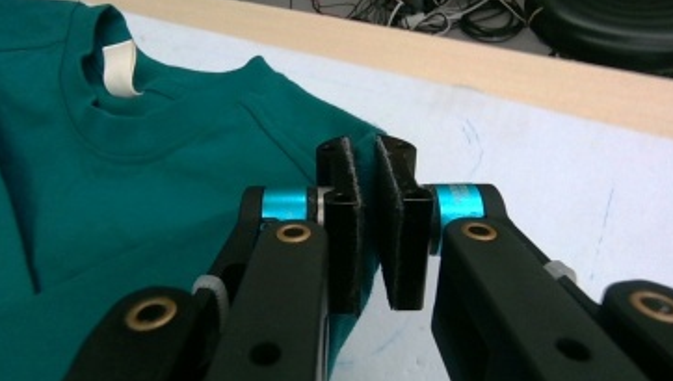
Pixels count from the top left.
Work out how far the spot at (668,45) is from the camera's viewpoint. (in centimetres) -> Approx. 57.3 centimetres.
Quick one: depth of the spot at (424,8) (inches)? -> Approx. 55.8 inches.
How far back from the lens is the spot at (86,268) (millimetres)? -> Approx. 210 millimetres.
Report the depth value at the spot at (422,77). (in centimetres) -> Approx. 32.1 centimetres.
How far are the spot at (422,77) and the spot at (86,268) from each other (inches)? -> Approx. 10.4 inches.
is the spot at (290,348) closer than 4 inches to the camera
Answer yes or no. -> Yes.
